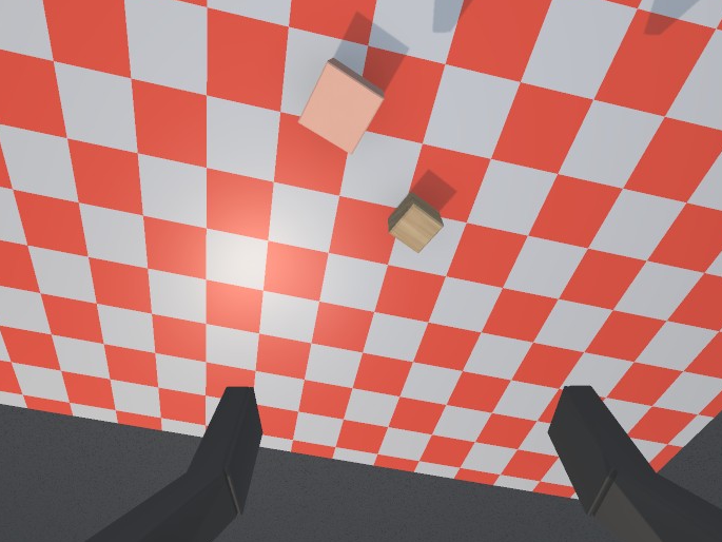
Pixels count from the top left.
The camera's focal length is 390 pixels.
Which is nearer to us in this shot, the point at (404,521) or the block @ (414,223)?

block @ (414,223)

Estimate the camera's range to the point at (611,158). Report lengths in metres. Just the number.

0.267

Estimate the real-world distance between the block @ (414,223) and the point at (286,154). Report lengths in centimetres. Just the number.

10.0

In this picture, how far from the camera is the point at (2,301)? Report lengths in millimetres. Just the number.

346

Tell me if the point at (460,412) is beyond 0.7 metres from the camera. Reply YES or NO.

NO

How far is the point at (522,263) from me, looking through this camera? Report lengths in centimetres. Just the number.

30.9

